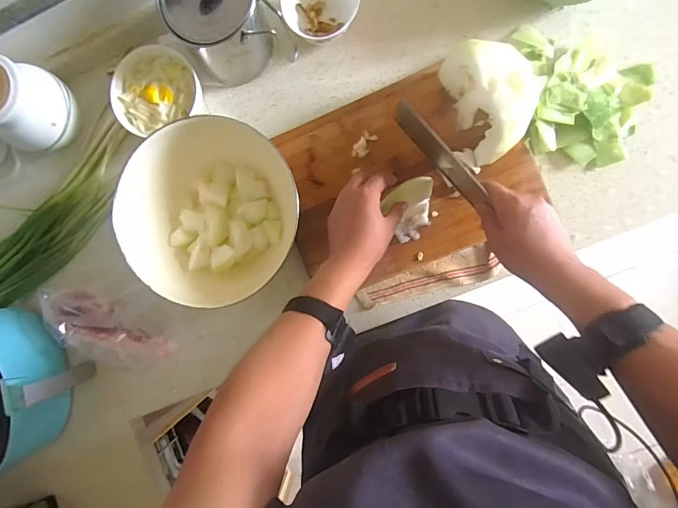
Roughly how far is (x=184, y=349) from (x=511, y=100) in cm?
60.3

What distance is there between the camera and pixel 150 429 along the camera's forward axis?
26.83 inches

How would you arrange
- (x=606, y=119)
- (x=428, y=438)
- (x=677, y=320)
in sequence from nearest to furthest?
(x=428, y=438), (x=606, y=119), (x=677, y=320)

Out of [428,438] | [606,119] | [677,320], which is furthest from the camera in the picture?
[677,320]

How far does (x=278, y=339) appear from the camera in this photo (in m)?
0.364

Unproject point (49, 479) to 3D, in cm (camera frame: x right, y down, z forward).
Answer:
(-52.5, 40.9, 64.5)

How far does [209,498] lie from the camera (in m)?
0.245

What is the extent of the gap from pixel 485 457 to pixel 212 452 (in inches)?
7.73

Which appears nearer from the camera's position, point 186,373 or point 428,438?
point 428,438

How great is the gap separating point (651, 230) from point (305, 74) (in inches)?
63.48

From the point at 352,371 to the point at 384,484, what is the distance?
0.765 feet

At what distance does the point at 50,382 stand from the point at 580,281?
2.412 feet

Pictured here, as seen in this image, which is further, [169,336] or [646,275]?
[646,275]

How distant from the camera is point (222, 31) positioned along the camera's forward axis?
0.521 m

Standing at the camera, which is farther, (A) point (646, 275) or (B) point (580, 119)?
(A) point (646, 275)

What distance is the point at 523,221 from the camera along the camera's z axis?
17.51 inches

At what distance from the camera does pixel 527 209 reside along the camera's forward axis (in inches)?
17.47

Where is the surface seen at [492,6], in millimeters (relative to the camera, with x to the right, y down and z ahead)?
(231, -376, 621)

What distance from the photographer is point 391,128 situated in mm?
610

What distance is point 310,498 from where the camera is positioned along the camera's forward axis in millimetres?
247

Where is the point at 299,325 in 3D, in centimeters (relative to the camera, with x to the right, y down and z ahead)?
(-4.1, 7.3, 38.3)

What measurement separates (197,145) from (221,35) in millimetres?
148

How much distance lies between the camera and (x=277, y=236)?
62.0 centimetres
